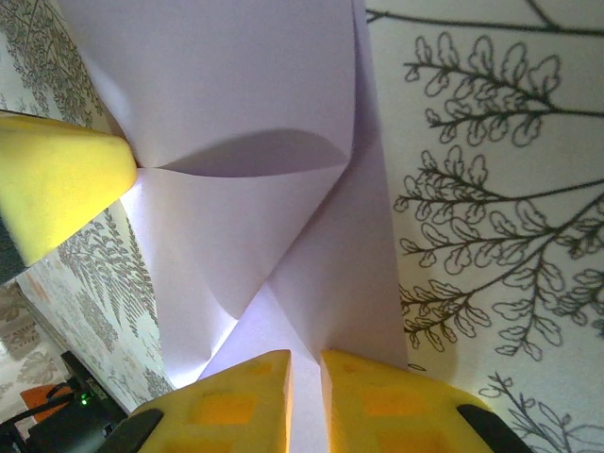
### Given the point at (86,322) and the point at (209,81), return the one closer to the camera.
When the point at (86,322) and the point at (209,81) are compared by distance to the camera, the closer is the point at (209,81).

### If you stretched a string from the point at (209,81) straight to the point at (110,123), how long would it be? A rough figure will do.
A string stretched from the point at (209,81) to the point at (110,123) would measure 2 inches.

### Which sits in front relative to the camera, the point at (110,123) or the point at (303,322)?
Between the point at (303,322) and the point at (110,123), the nearer to the camera turns out to be the point at (303,322).

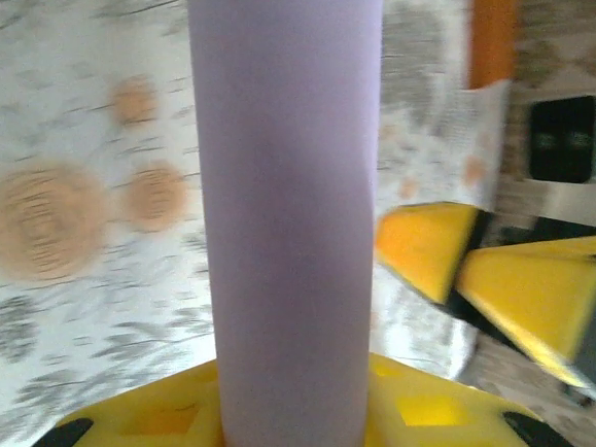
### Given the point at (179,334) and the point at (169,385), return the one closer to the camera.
When the point at (179,334) and the point at (169,385) are compared by distance to the camera, the closer is the point at (169,385).

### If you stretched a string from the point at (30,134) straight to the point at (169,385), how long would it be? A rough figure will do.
A string stretched from the point at (30,134) to the point at (169,385) would measure 4 inches.

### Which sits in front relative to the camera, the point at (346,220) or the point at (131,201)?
Between the point at (131,201) and the point at (346,220), the nearer to the camera turns out to be the point at (346,220).

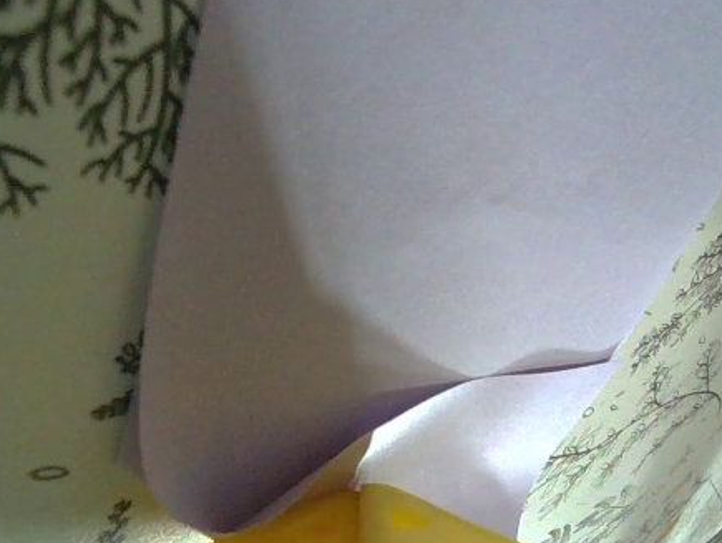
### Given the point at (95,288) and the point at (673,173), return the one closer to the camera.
When the point at (95,288) and the point at (673,173) are compared by distance to the camera, the closer is the point at (95,288).

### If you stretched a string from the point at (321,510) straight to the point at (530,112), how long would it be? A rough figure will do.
A string stretched from the point at (321,510) to the point at (530,112) would measure 2 inches.

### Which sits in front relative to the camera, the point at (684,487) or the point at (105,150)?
Between the point at (105,150) and the point at (684,487), the nearer to the camera turns out to be the point at (105,150).

